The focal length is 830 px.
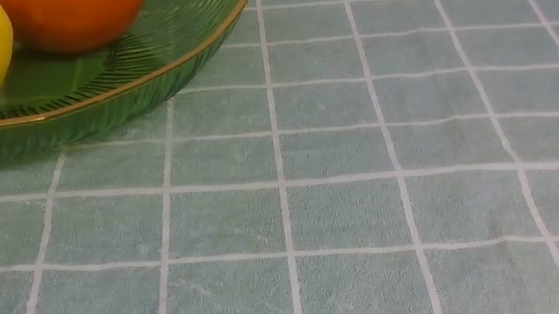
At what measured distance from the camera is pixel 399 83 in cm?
40.5

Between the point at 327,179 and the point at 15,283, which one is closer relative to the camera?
the point at 15,283

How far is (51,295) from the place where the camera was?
0.975ft

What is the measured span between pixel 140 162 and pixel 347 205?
9.3 cm

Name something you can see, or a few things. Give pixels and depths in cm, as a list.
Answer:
- plate (176,9): 45.8 cm

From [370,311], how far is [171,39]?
8.13 inches

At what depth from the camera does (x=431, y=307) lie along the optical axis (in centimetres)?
29.1

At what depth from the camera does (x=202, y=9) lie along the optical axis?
0.439 meters

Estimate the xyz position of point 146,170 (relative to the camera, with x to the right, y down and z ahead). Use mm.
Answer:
(-57, 6, 356)

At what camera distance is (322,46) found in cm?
43.5

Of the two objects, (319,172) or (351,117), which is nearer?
(319,172)

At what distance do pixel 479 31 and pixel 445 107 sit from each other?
0.073 meters

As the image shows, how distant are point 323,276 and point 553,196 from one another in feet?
0.328

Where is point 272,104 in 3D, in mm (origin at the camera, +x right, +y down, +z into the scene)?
(-3, -25, 394)

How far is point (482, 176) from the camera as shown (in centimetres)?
34.7

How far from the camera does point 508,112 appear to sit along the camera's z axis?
38.2 centimetres

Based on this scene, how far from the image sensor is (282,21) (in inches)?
17.98

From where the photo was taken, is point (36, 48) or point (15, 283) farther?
point (36, 48)
